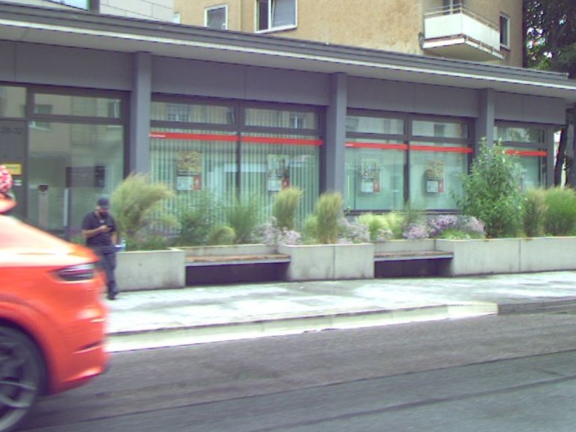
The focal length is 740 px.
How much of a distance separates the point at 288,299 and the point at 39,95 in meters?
9.95

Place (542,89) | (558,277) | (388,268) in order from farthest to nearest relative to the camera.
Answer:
(542,89) > (388,268) > (558,277)

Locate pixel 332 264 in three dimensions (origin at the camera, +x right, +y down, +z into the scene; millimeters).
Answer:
(789, 834, 13419)

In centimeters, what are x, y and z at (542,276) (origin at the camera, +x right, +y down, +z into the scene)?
(477, 108, 1409)

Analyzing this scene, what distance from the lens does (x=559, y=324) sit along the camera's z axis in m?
9.16

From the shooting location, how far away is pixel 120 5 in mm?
18835

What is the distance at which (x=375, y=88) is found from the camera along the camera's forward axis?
62.4 feet

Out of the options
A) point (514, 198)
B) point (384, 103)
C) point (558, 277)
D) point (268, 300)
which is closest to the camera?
point (268, 300)

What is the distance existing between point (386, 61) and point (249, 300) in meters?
9.67

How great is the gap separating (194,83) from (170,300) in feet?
20.6

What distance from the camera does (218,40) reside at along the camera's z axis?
15.5m

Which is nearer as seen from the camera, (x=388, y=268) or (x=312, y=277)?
(x=312, y=277)

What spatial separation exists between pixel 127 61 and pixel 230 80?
2505 mm

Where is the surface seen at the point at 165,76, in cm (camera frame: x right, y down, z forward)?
(-268, -294, 1600)

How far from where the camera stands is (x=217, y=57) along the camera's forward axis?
1665cm

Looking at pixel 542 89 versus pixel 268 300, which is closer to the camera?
pixel 268 300

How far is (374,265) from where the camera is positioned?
1459 centimetres

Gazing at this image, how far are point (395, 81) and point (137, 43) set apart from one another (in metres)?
7.24

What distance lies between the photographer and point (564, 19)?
32021 mm

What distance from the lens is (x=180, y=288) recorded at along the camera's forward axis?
432 inches

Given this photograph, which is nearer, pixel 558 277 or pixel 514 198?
pixel 558 277

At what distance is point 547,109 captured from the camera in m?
22.6

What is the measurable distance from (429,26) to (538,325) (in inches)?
648
